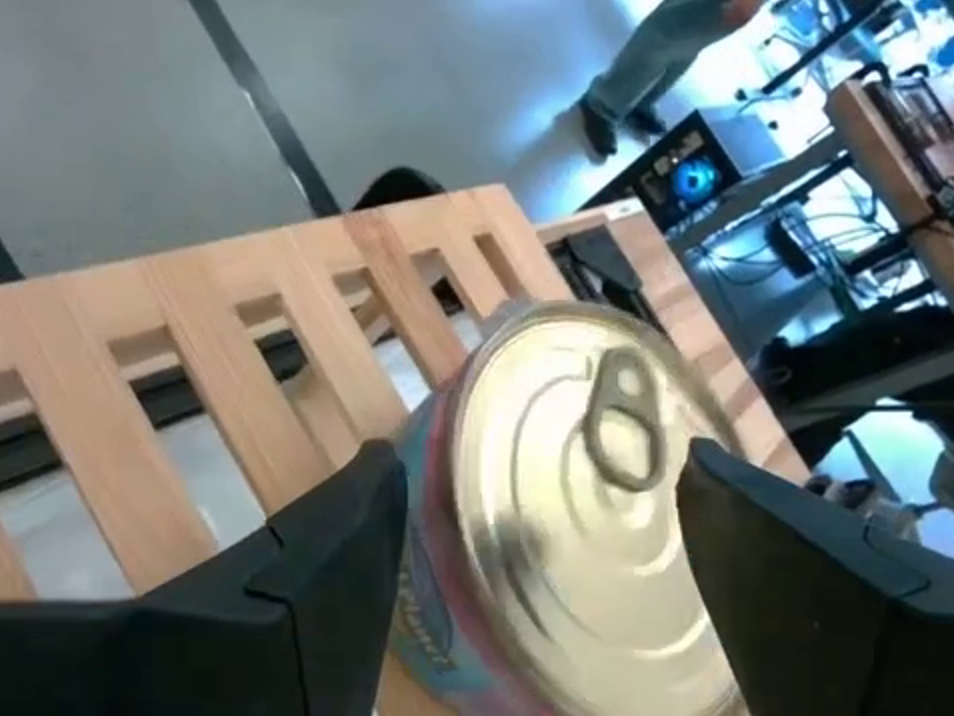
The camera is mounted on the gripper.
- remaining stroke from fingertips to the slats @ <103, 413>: 1.1 centimeters
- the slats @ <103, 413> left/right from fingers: 8.0 centimeters left
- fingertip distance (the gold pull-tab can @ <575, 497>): 0.8 centimeters
